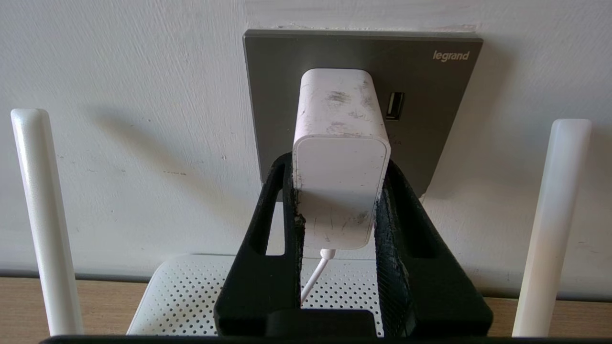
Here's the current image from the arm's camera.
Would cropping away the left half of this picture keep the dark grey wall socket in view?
yes

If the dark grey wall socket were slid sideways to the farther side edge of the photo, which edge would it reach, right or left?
left

